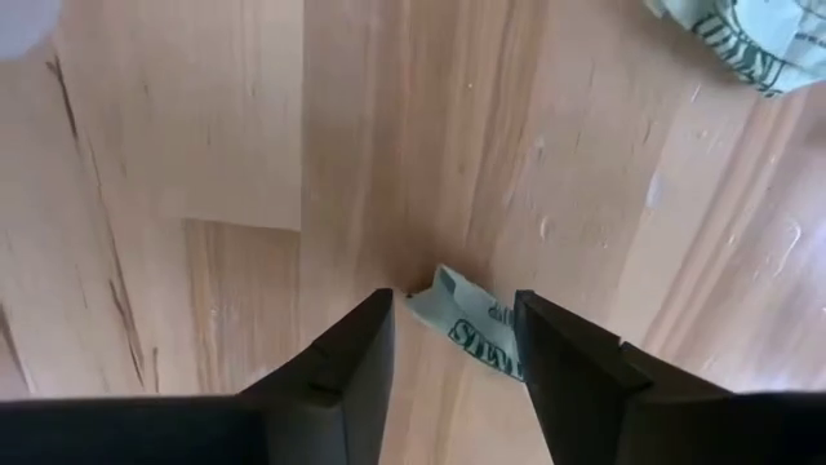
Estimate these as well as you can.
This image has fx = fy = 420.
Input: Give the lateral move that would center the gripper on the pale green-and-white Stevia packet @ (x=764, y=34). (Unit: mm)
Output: 61 right
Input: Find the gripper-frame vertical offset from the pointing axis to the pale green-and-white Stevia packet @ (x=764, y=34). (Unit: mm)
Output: 64 up
